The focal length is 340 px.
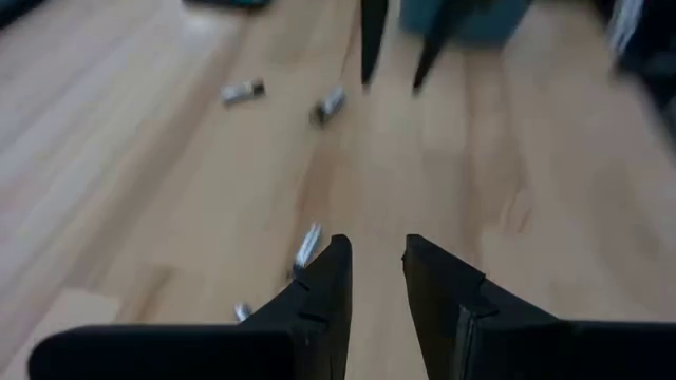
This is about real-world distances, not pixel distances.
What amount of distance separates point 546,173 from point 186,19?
0.44m

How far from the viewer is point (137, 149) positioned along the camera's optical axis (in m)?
0.29

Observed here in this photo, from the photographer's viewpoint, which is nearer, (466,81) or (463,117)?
(463,117)

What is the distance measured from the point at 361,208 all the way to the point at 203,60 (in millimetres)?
251

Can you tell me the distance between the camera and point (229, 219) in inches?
10.09

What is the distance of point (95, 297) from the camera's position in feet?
0.71

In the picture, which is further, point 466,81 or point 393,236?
point 466,81

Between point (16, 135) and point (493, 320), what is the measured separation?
396mm

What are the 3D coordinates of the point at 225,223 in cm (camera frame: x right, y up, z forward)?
(-8.5, -2.3, 25.4)

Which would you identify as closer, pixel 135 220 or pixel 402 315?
pixel 402 315

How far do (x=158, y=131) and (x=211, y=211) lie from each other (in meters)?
0.11

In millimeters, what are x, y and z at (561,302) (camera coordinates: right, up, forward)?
(151, -75, 231)

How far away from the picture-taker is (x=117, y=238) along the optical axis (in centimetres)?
24.2

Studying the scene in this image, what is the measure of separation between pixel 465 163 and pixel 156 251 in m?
0.26

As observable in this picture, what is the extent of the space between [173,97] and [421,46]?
11.16 inches

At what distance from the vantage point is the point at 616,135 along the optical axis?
333mm

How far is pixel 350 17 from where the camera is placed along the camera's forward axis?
1.441 ft

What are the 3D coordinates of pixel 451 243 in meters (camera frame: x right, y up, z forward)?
(0.083, -0.037, 0.253)

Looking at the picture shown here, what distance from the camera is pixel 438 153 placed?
30.7 cm

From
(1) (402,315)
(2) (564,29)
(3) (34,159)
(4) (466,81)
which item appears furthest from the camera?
(2) (564,29)

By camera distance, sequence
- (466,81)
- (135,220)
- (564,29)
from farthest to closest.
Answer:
1. (564,29)
2. (466,81)
3. (135,220)

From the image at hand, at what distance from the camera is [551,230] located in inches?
10.42

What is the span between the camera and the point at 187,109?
32.4 centimetres
